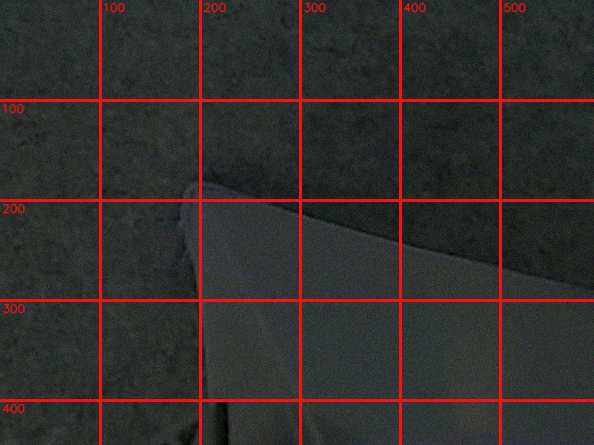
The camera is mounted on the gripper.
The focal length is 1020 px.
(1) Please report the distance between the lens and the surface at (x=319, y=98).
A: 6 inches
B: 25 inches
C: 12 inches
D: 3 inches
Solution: C
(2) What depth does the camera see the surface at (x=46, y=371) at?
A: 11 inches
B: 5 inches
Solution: A
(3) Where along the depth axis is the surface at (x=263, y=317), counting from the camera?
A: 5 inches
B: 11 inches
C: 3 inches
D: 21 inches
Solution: B
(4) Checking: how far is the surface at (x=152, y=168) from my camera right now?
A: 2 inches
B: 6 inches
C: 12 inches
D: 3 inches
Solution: C
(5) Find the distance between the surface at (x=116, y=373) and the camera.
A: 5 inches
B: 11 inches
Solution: B
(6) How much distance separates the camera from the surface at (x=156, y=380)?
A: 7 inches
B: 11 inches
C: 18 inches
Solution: B
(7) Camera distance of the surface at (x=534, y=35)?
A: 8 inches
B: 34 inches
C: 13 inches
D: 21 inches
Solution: C
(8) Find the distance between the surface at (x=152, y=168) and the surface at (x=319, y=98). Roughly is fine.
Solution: 2 inches
